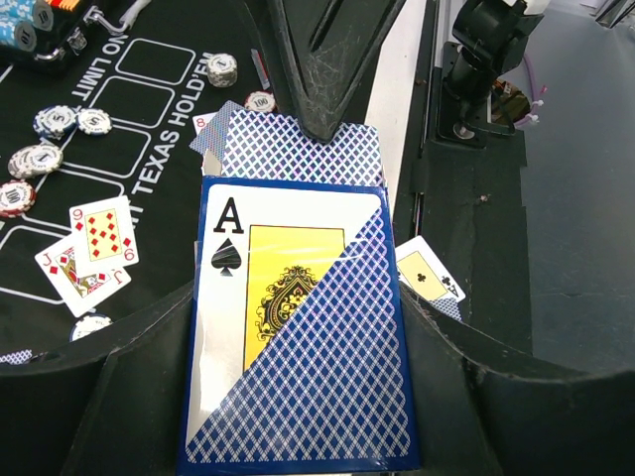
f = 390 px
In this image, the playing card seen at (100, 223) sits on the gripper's left.
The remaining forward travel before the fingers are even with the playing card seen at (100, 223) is 20.2 centimeters.
